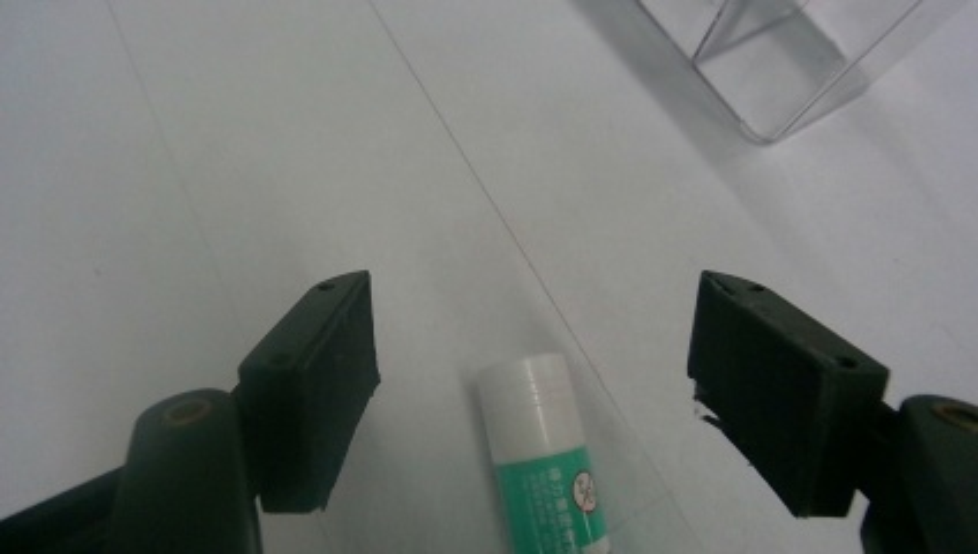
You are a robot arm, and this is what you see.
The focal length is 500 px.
Quick one: is the white cap under 0.046 m wide?
yes

In this picture, how far from the camera is the white cap in meters? Round it.
about 0.13 m

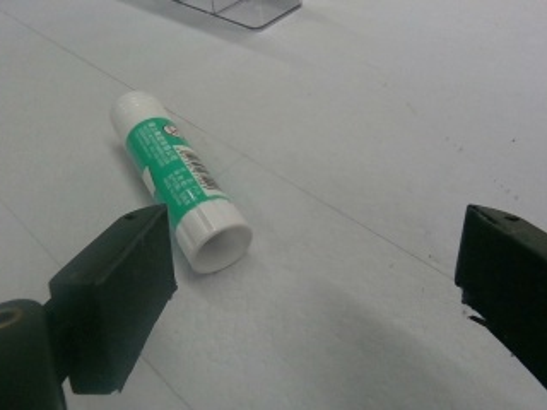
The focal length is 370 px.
Quick one: is the glue stick under 0.01 m wide?
no

In this picture, how far from the camera is the green label in meters? Round it.
about 0.14 m

